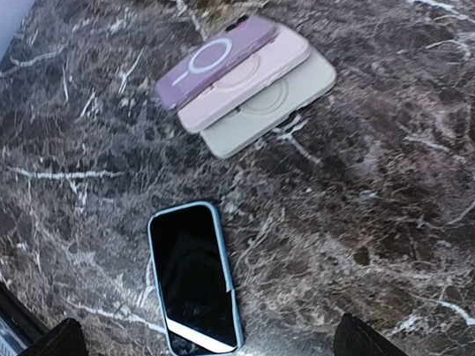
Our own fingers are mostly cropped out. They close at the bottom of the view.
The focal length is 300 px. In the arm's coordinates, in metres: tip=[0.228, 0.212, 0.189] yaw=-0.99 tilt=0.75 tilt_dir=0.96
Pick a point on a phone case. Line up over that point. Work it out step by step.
Phone case: at (287, 50)
Spot straight below the gripper: (278, 288)
Offset right in the picture ≈ 0.030 m
Offset up in the picture ≈ 0.221 m
Picture right, in the arm's axes = (cos(yaw), sin(yaw)) = (cos(-0.99), sin(-0.99)) = (0.549, -0.836)
Picture up, in the arm's axes = (-sin(yaw), cos(yaw)) = (0.836, 0.549)
Move = offset right * picture right + offset up * picture up = 0.030 * (0.549, -0.836) + 0.221 * (0.836, 0.549) = (0.201, 0.096) m
Target = tip + move = (0.228, 0.212) + (0.201, 0.096) = (0.429, 0.308) m
Distance to move = sqrt(0.201^2 + 0.096^2) = 0.223 m
Lined up before the move (within 0.02 m)? 0.223 >= 0.02, so no
